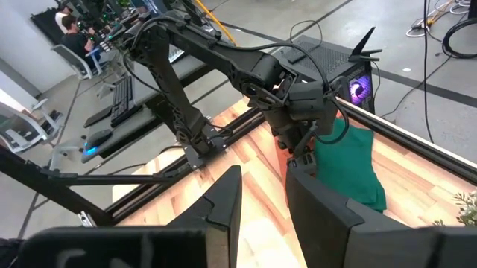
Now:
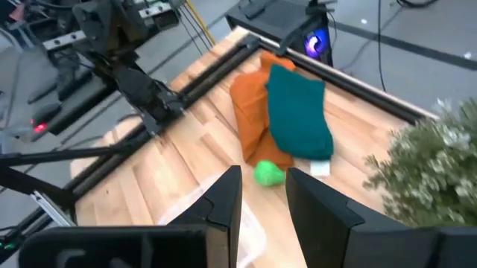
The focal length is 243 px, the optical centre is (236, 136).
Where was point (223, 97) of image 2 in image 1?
[265, 138]
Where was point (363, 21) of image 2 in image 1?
[407, 69]
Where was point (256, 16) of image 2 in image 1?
[298, 61]
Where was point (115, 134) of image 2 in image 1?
[158, 164]
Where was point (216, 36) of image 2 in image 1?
hidden
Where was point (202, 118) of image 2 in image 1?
[243, 156]
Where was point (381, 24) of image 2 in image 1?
[427, 73]
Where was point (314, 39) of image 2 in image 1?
[357, 85]
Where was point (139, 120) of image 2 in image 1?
[182, 152]
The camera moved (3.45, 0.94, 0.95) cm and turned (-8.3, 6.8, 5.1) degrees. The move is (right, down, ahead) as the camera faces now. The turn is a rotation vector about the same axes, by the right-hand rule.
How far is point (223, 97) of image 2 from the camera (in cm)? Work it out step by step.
Same point in image 1: (265, 138)
Lens distortion: small
Corrected for the turn = (265, 138) rotated by (8.3, -6.8, -5.1) degrees = (235, 101)
Parallax in x = 235 - 223 = 12 px
Pixels from centre = 235 - 236 = -1 px
Depth = (focal length * move right - pixels from centre * move ahead) / parallax = (243 * 3.45 - (-1) * 0.95) / 12 = (838.35 - (-0.95)) / 12 = 839.3 / 12 = 69.9 cm
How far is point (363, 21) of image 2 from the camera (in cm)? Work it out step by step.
Same point in image 1: (407, 69)
Lens distortion: small
Corrected for the turn = (407, 69) rotated by (8.3, -6.8, -5.1) degrees = (367, 22)
Parallax in x = 367 - 363 = 4 px, too small to triangulate
Estimated depth ≈ 192.0 cm
